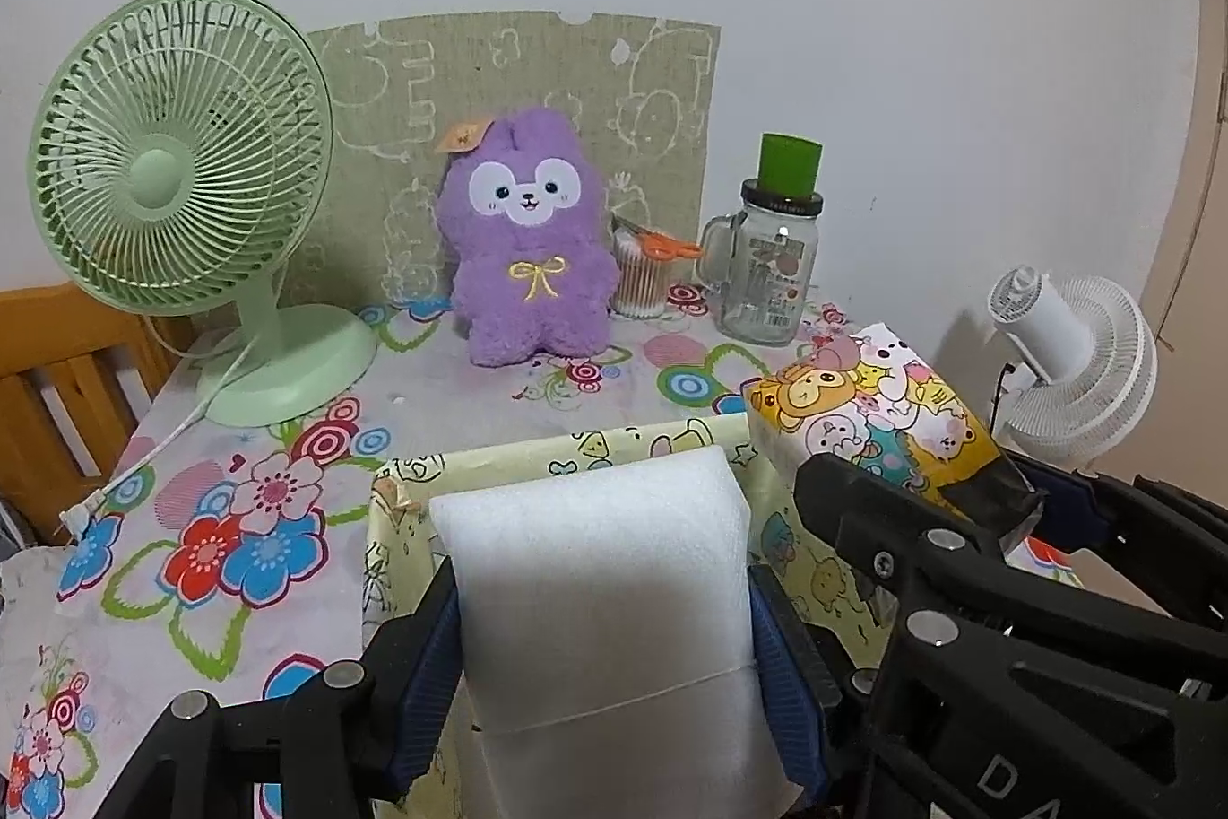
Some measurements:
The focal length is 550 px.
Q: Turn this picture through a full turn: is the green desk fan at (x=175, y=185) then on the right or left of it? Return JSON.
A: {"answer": "left"}
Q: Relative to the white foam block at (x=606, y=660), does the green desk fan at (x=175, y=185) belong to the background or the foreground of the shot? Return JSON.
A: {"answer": "the background"}
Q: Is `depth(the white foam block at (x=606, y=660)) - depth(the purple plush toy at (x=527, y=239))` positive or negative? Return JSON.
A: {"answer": "negative"}
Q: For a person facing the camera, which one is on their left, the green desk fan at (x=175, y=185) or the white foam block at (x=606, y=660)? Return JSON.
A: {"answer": "the white foam block"}
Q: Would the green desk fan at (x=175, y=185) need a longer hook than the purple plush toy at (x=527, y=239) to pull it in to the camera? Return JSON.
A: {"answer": "no"}
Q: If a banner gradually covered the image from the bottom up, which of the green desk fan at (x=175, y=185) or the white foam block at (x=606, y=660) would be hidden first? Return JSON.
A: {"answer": "the white foam block"}
